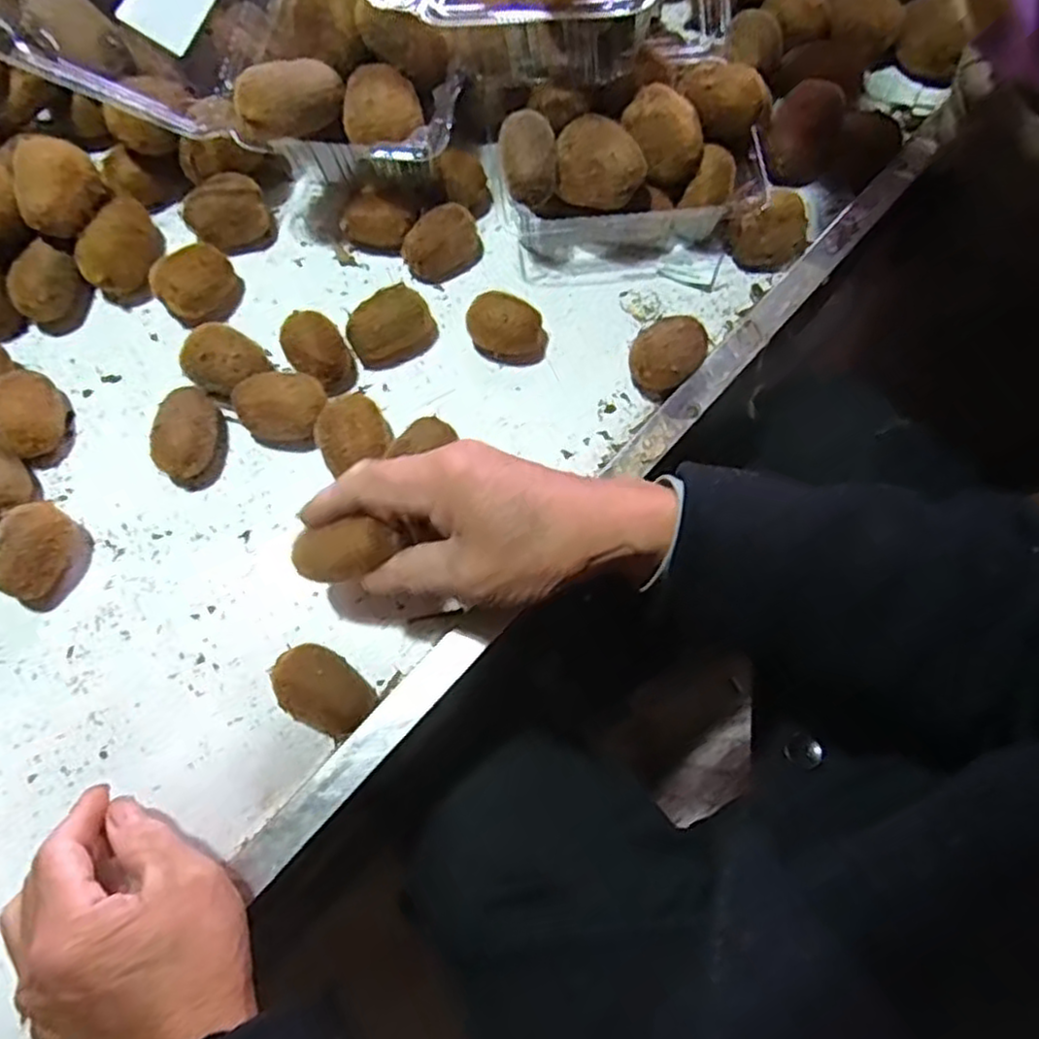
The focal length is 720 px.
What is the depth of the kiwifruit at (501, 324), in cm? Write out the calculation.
Edges: (467, 331), (545, 331)
Actual size ≈ 5.0 cm
Size in the image = 545 − 467 = 78 px
Distance = focal length × actual size / size in the image = 720 × 5.0 / 78 = 46.2 cm
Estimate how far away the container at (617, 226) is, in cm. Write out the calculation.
Edges: (500, 194), (772, 192)
Actual size ≈ 17.8 cm
Size in the image = √((772 − 500)² + (194 − 192)²) = 272 px
Distance = focal length × actual size / size in the image = 720 × 17.8 / 272 = 47.1 cm
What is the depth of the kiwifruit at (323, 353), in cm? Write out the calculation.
Edges: (293, 312), (346, 391)
Actual size ≈ 6.0 cm
Size in the image = √((346 − 293)² + (391 − 312)²) = 95 px
Distance = focal length × actual size / size in the image = 720 × 6.0 / 95 = 45.5 cm
